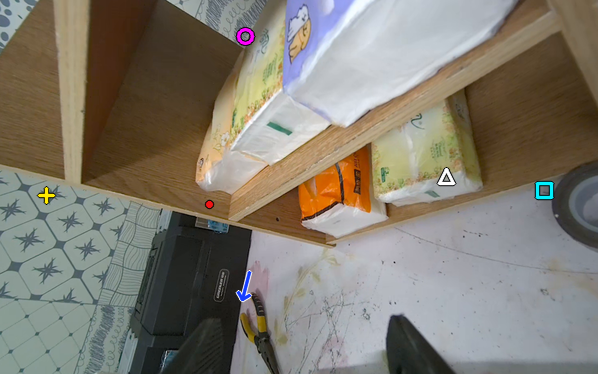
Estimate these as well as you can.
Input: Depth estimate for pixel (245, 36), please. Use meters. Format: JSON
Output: {"estimate_m": 0.535}
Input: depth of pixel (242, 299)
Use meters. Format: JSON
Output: {"estimate_m": 0.608}
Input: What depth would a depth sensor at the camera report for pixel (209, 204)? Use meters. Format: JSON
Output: {"estimate_m": 0.312}
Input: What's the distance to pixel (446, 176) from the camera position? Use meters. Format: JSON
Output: {"estimate_m": 0.230}
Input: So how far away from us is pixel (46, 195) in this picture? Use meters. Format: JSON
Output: {"estimate_m": 0.692}
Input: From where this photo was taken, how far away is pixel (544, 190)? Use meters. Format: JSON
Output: {"estimate_m": 0.224}
